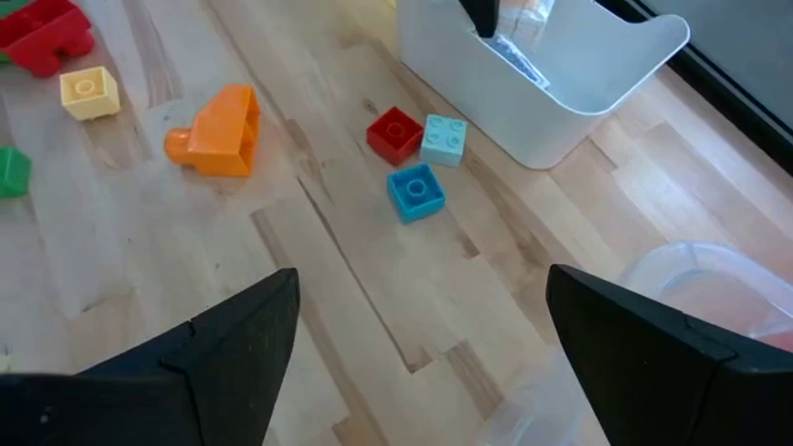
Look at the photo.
Does the distance from the fingertips to the red block at (394, 131), in a straight line, come to more than 300 mm? Yes or no?
No.
Is the light blue block at (416, 192) more than 47 mm off the line the gripper points along? Yes or no?
No.
